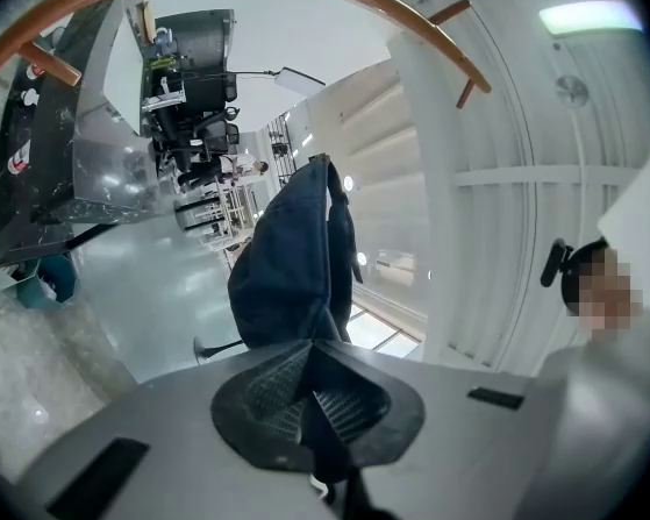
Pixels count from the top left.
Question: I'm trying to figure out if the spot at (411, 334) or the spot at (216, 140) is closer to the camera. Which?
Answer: The spot at (216, 140).

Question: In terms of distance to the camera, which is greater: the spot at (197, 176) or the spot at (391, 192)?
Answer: The spot at (391, 192).

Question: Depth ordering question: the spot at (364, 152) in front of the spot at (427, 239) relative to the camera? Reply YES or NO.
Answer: NO.

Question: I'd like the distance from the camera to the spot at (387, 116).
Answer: 503 cm.

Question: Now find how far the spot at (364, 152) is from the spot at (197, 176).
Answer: 632 cm.

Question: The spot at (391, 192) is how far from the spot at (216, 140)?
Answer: 586 cm.

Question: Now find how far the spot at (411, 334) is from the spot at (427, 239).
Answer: 334 cm.

